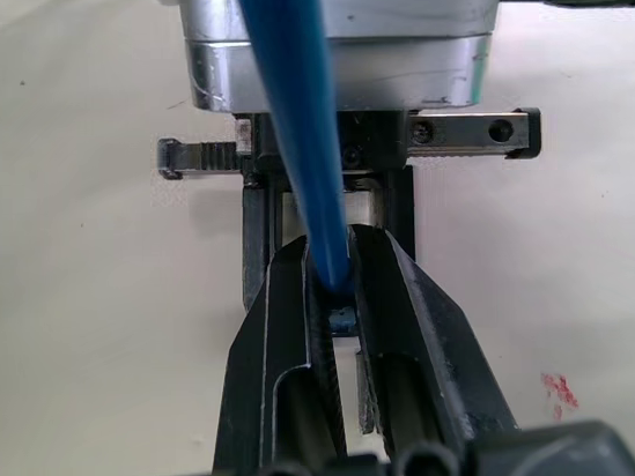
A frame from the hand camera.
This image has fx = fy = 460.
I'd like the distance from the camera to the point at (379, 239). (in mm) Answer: 86 millimeters.
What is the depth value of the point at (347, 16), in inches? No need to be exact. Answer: 3 inches.
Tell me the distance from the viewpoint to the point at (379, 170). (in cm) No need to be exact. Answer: 11 centimeters.
